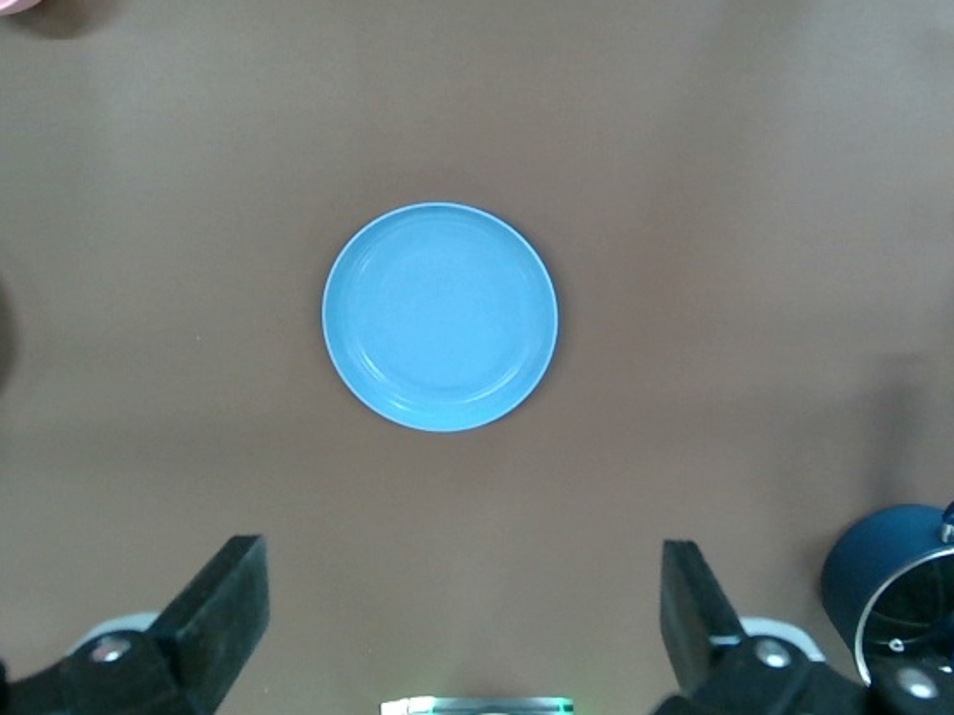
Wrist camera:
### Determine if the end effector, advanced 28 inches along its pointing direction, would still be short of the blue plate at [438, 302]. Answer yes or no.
no

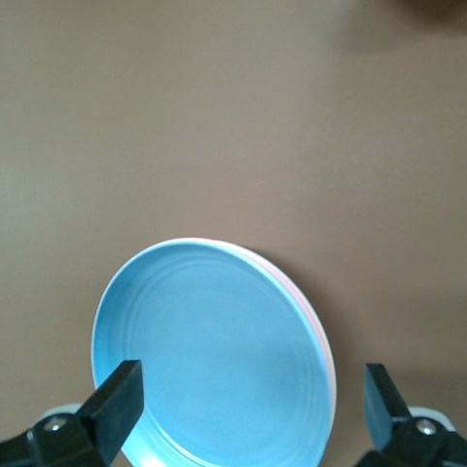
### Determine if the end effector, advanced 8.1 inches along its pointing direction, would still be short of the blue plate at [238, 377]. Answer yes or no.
no

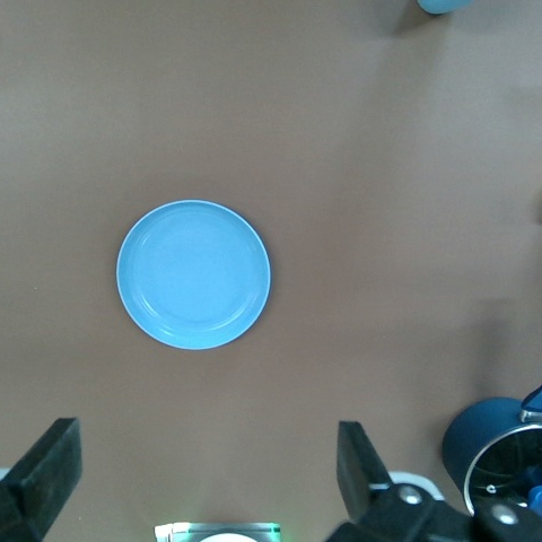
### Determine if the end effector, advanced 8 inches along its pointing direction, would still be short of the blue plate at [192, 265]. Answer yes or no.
yes

